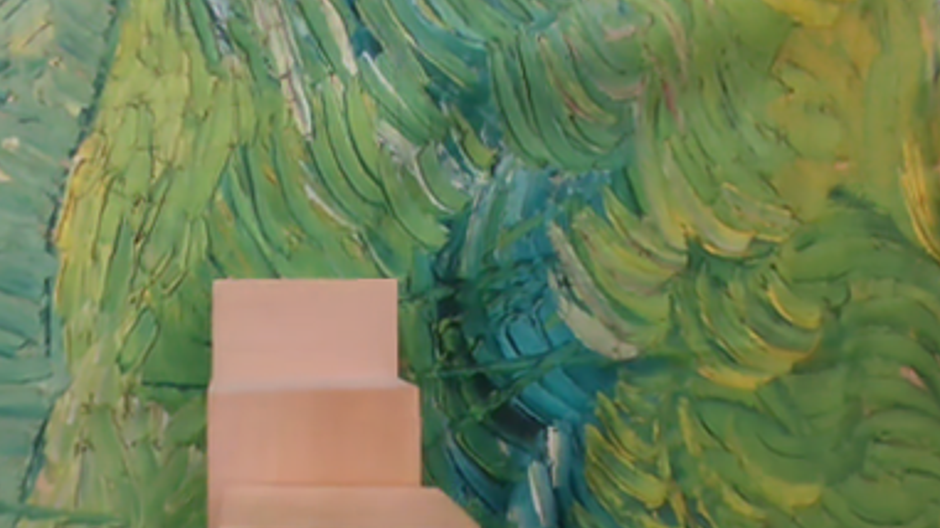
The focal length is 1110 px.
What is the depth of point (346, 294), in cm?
36.1
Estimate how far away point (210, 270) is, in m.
0.413
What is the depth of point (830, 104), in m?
0.447
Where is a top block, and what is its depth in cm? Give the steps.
Location: (304, 331)
Edges: (214, 333), (399, 329)
Apparent size = sqrt((399 - 214)^2 + (333 - 329)^2) = 185 px
Physical size: about 6.0 cm
Depth = focal length * physical size / apparent size = 1110 * 6.0 / 185 = 36.0 cm
